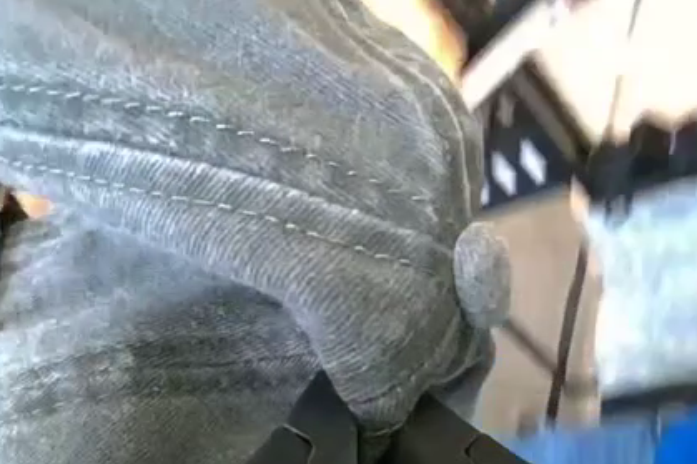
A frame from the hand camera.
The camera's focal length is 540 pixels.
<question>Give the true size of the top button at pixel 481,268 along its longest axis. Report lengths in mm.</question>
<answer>20 millimetres, roughly.</answer>
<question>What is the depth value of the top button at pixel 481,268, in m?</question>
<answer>0.094 metres from the camera.</answer>
